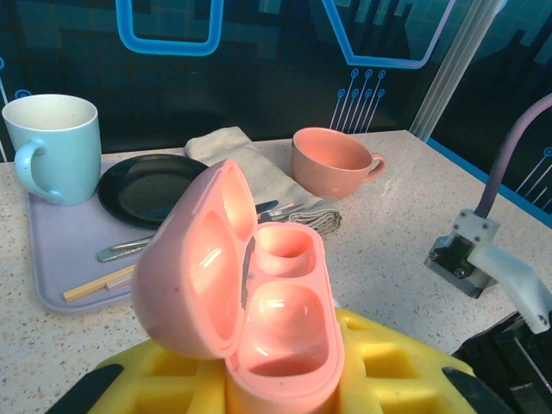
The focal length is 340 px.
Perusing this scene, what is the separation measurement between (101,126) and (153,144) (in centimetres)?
7.9

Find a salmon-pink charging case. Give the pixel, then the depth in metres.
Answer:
[280, 331], 0.070 metres

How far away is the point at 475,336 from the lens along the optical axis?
190 millimetres

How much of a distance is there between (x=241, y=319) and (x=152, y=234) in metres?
0.34

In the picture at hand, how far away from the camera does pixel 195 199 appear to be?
0.227 feet

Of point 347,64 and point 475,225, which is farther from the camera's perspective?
point 347,64

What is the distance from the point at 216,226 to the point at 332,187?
15.63 inches

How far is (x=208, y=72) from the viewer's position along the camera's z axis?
1.607 feet

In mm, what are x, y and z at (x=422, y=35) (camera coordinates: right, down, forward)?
(286, -334, 651)

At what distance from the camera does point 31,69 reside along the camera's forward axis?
38.5cm

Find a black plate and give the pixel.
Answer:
(151, 185)

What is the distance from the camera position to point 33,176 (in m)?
0.34

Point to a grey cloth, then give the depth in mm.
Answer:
[251,155], 493 mm

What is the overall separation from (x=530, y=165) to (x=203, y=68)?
0.64m

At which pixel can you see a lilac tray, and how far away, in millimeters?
(43,276), 311 millimeters

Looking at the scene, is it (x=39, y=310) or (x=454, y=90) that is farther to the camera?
(x=454, y=90)

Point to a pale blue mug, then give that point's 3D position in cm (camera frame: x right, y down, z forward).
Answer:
(54, 147), at (-21.6, -5.8, 32.4)

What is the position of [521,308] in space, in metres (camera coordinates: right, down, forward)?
(0.138, 0.057, 0.186)

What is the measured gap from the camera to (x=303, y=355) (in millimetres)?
65

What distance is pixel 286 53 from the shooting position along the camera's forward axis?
0.53m

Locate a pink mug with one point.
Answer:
[332,163]

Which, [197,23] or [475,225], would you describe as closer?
[475,225]

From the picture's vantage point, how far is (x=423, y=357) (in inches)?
2.60
